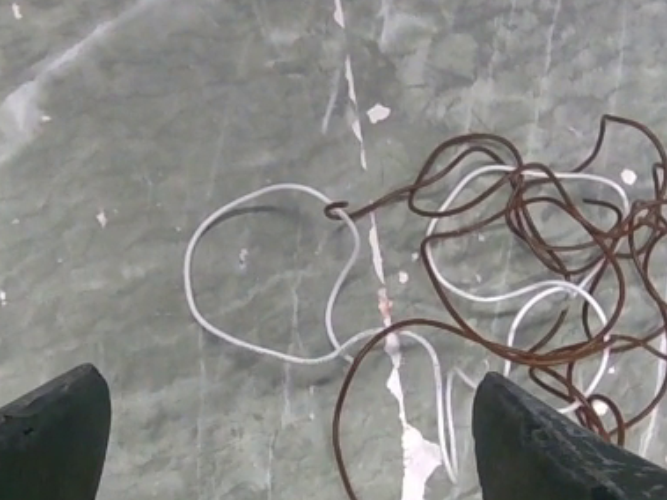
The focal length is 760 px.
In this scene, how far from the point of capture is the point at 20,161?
0.235 meters

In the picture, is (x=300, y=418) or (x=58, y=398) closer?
(x=58, y=398)

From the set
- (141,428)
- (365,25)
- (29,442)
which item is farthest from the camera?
(365,25)

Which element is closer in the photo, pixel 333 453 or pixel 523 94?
pixel 333 453

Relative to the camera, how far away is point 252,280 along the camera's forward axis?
25.5 centimetres

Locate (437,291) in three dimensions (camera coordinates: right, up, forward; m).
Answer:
(0.038, -0.015, 0.278)

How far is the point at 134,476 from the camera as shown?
0.763 feet

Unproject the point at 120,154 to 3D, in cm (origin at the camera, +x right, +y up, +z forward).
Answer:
(-6.9, 3.1, 24.6)

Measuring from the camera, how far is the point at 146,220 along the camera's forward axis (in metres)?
0.246

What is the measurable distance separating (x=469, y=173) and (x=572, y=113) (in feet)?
0.189

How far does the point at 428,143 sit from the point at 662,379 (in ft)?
0.447

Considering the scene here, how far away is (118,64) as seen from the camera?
25.1 centimetres

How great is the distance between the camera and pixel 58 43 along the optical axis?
0.245 metres

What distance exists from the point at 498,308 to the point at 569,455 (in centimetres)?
19.1

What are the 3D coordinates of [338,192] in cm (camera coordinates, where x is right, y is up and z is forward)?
(0.2, 2.0, 27.0)

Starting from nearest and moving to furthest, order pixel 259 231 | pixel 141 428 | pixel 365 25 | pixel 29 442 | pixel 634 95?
pixel 29 442 < pixel 141 428 < pixel 259 231 < pixel 365 25 < pixel 634 95

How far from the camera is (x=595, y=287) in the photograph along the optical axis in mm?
302

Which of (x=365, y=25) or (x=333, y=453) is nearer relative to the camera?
(x=333, y=453)

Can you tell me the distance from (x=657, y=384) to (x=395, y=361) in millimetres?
116

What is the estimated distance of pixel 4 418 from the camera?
0.354 ft

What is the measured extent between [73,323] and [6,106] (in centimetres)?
7.0

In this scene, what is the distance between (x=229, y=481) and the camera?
9.54 inches
